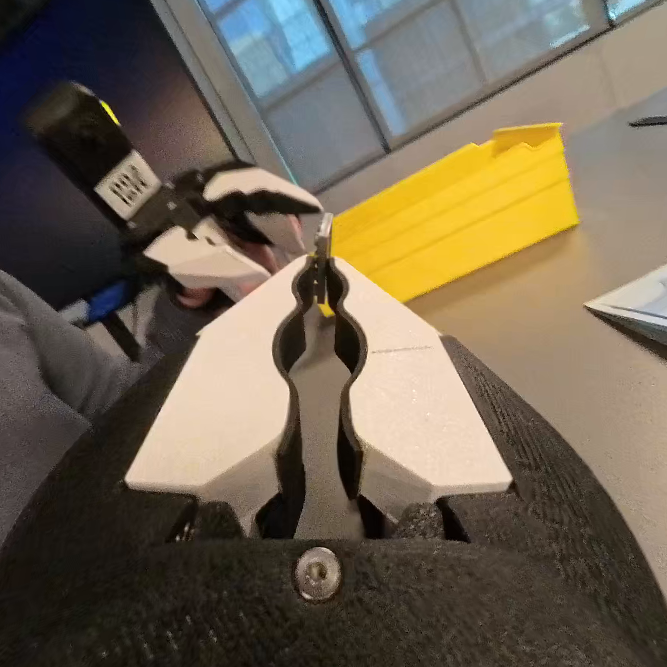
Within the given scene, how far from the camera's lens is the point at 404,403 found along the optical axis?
0.264ft

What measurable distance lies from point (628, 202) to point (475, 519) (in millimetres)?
454

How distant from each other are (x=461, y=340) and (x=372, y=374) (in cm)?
26.5

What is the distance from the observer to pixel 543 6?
7.867 ft

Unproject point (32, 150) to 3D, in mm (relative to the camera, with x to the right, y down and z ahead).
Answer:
(-1219, -747, 1515)

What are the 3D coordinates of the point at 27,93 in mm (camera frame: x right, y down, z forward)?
(-1188, -935, 1431)

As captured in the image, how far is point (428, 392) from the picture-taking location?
83mm

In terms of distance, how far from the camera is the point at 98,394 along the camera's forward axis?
1.313 ft

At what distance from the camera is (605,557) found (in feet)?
0.196

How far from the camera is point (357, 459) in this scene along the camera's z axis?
0.241ft

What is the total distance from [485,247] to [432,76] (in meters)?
2.808

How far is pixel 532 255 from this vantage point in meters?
0.403

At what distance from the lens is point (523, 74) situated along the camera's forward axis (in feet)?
8.403

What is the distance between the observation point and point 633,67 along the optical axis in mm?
2429

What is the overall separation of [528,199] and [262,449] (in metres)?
0.414

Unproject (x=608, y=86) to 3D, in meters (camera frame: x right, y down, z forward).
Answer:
(1.771, -1.606, 2.483)
